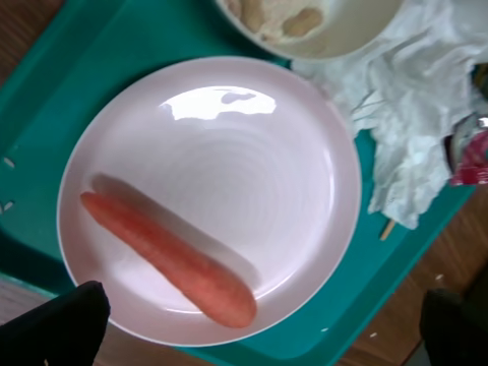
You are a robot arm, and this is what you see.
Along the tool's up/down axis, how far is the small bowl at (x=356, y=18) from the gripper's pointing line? 2.9 in up
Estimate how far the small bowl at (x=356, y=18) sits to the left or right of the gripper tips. 2.0 in to the right
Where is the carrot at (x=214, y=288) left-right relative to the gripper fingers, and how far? 1.2 in to the left
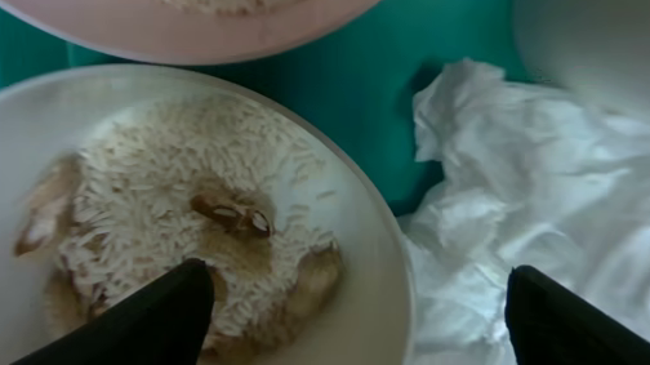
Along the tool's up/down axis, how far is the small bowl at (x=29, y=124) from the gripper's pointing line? 1.1 in up
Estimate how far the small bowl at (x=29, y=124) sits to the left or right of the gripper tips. 3.3 in to the left
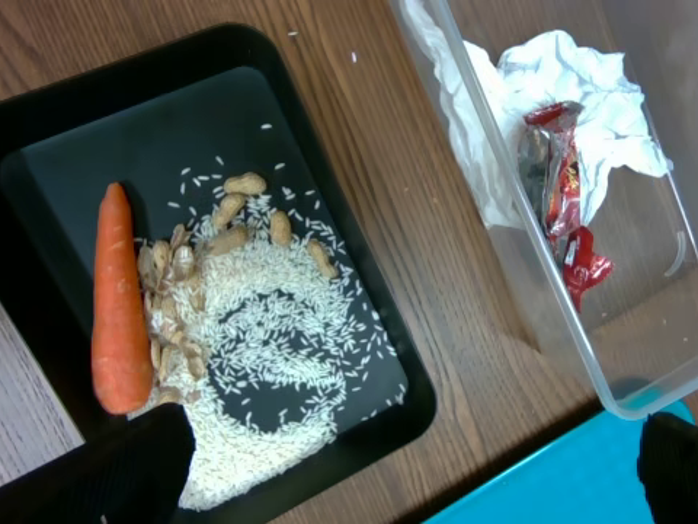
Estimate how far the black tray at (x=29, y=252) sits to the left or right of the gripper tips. 9.0 in to the left
